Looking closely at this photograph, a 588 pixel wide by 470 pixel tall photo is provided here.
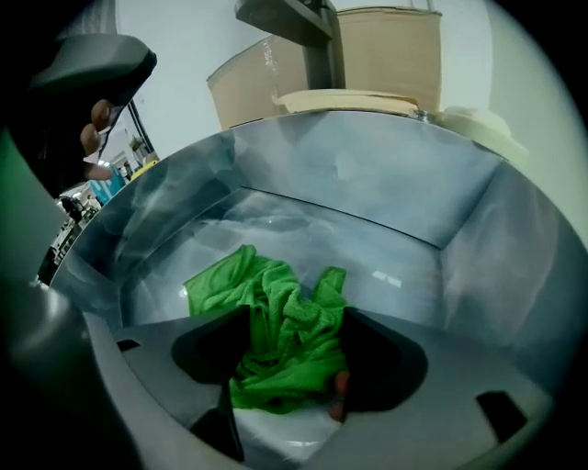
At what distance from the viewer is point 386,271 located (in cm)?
13.2

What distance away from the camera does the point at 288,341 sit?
0.08 metres

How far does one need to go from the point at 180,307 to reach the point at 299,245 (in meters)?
0.16

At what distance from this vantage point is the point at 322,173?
0.17 metres

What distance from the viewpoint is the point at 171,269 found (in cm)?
16.3

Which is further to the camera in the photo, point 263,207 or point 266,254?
point 263,207

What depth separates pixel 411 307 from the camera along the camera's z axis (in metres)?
0.10

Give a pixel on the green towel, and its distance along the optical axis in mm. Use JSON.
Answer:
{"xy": [275, 321], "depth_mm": 84}

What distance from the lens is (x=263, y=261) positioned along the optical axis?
124 mm

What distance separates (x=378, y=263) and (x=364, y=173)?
10.2 cm

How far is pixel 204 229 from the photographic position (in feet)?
0.72

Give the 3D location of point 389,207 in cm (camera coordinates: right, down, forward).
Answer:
(11.2, -3.8, 14.6)

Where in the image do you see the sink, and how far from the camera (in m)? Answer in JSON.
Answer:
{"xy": [367, 193], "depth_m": 0.152}

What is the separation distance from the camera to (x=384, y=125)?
9.2 centimetres

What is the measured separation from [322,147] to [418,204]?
127mm

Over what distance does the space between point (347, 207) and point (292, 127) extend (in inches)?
5.01

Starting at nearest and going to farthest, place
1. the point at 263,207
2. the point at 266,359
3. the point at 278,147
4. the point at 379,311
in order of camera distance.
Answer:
the point at 266,359, the point at 379,311, the point at 278,147, the point at 263,207

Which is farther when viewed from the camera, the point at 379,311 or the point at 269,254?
the point at 269,254

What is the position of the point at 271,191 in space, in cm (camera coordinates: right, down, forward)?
(-4.6, -9.2, 26.0)
